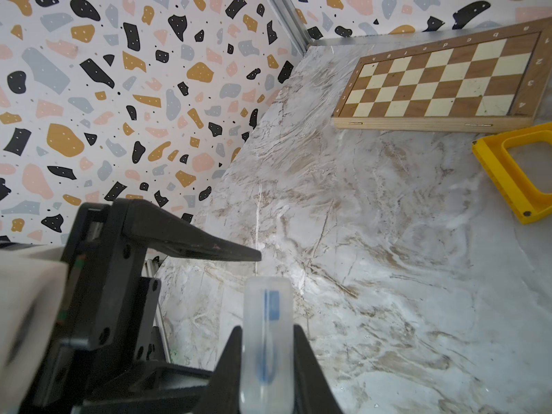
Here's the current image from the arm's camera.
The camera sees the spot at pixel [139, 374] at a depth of 13.2 centimeters.
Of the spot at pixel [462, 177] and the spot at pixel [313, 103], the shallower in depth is the spot at pixel [462, 177].
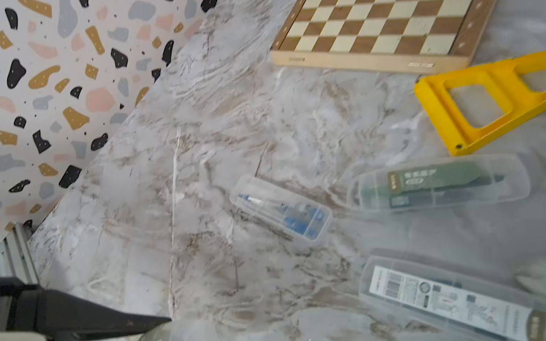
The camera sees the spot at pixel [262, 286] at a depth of 34.1 centimeters.
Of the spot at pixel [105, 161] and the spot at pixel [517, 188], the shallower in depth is the spot at pixel [517, 188].
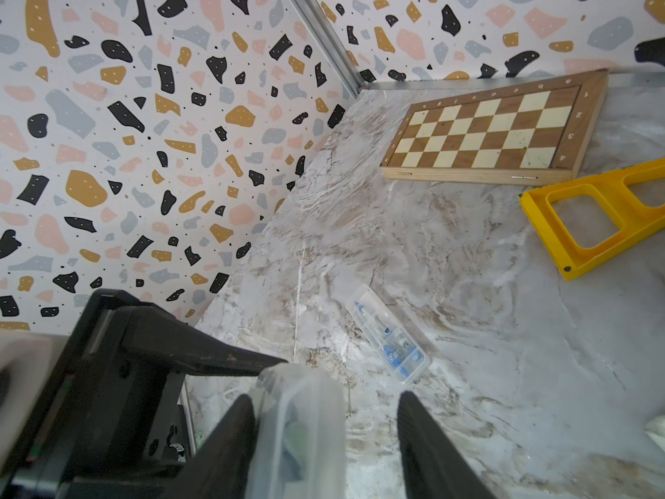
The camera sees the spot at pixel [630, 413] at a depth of 20.4 centimeters.
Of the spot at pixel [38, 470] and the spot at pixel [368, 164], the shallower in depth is the spot at pixel [38, 470].
